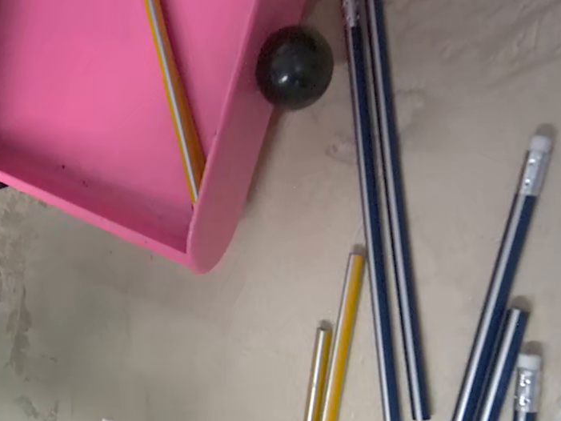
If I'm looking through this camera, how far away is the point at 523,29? around 9.3 in
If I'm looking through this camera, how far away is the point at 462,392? around 9.0 in
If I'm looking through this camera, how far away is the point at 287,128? around 11.5 in
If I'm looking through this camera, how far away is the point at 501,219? around 9.2 in
